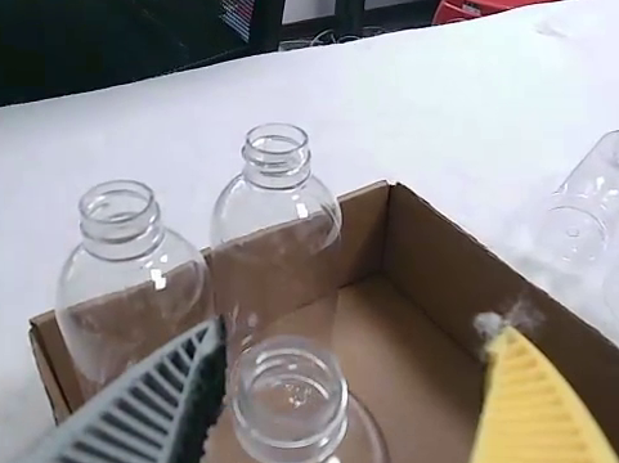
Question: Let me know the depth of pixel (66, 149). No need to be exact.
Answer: Roughly 17 inches

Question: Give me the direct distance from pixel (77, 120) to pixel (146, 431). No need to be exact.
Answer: Roughly 16 inches

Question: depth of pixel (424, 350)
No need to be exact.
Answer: Roughly 12 inches

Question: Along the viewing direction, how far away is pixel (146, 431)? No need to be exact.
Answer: Roughly 4 inches

